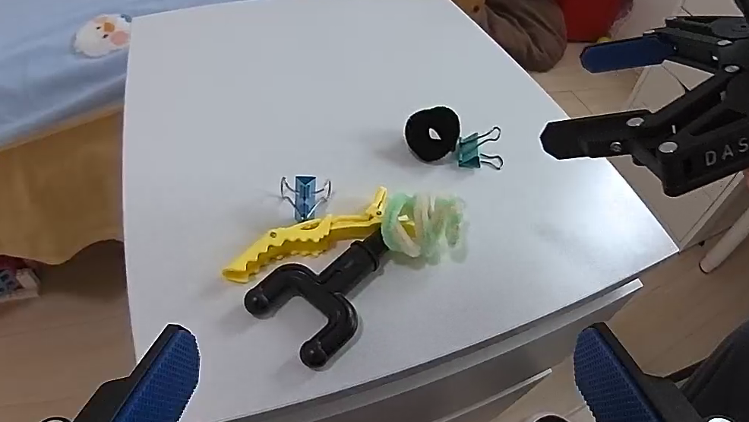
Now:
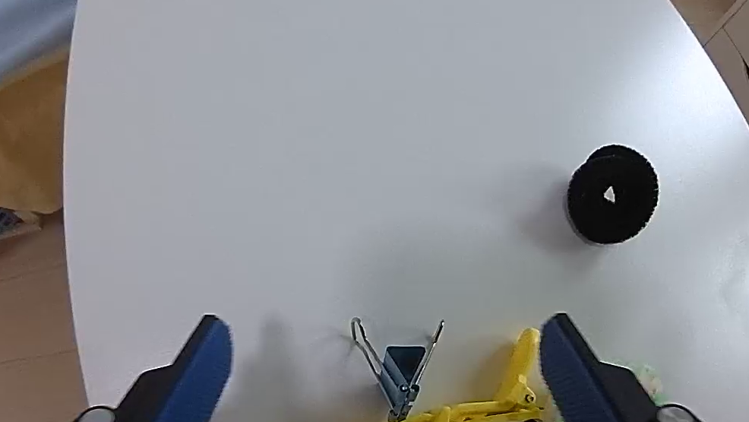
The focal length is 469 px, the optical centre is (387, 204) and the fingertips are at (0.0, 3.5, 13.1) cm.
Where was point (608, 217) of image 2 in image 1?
[432, 146]
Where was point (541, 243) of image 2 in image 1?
[394, 161]
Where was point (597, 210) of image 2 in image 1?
[425, 141]
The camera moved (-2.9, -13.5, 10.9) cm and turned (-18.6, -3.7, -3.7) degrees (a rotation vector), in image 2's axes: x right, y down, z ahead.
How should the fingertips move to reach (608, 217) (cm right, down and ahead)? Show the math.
Match in image 1: (432, 146)
Lens distortion: large, but it has little effect on this depth
Corrected for the turn = (432, 146) rotated by (18.6, 3.7, 3.7) degrees = (479, -18)
Parallax in y = -18 - 217 = -235 px
Pixels from centre = -18 - 204 = -222 px
Depth = (focal length · move down - pixels from centre · move ahead) / parallax = (469 · (-13.5) - (-222) · 10.9) / (-235) = (-6331.5 - (-2419.8)) / (-235) = -3911.7 / (-235) = 16.6 cm
Right of the camera ≈ 8.5 cm
Down from the camera ≈ 0.5 cm
Offset = (right, down, depth) - fingertips = (8.5, 0.5, 16.6) - (0.0, 3.5, 13.1) = (8.5, -3.0, 3.5) cm
Would the fingertips close on that exact spot? no
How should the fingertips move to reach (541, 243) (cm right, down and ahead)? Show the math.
Match in image 1: (394, 161)
Lens distortion: small
Corrected for the turn = (394, 161) rotated by (18.6, 3.7, 3.7) degrees = (435, -2)
Parallax in y = -2 - 243 = -245 px
Pixels from centre = -2 - 204 = -206 px
Depth = (focal length · move down - pixels from centre · move ahead) / parallax = (469 · (-13.5) - (-206) · 10.9) / (-245) = (-6331.5 - (-2245.4)) / (-245) = -4086.1 / (-245) = 16.7 cm
Right of the camera ≈ 5.7 cm
Down from the camera ≈ 1.5 cm
Offset = (right, down, depth) - fingertips = (5.7, 1.5, 16.7) - (0.0, 3.5, 13.1) = (5.7, -2.0, 3.6) cm
Would the fingertips close on that exact spot? no
